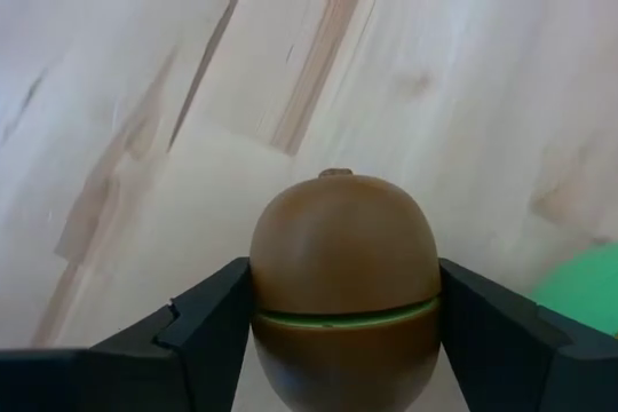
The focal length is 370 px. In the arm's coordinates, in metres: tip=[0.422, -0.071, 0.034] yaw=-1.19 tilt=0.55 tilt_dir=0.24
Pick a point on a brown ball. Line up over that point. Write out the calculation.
Brown ball: at (345, 256)
Going straight down, the gripper lands at: (340, 274)
Gap right in the image ≈ -0.003 m
Gap up in the image ≈ 0.004 m
Image right, in the arm's axes = (cos(yaw), sin(yaw)) = (cos(-1.19), sin(-1.19)) = (0.372, -0.928)
Image up, in the arm's axes = (-sin(yaw), cos(yaw)) = (0.928, 0.372)
Move = gap right × image right + gap up × image up = -0.003 × (0.372, -0.928) + 0.004 × (0.928, 0.372) = (0.003, 0.004) m
Goal = tip + move = (0.422, -0.071) + (0.003, 0.004) = (0.425, -0.067) m
Distance to move = √(0.003² + 0.004²) = 0.005 m
Lined up to begin with (within 0.02 m)? 0.005 < 0.02, so yes
